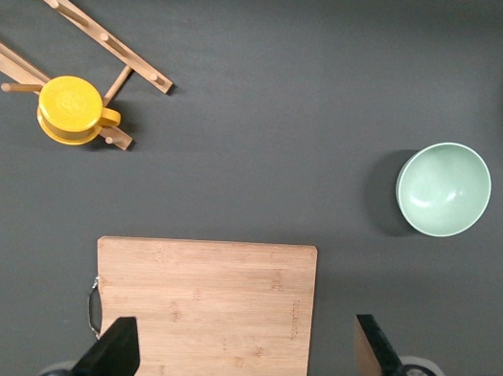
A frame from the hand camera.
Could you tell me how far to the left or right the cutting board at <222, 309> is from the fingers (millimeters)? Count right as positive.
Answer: -66
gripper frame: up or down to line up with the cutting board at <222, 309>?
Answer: down
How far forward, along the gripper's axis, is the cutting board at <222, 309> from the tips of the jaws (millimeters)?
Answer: 402
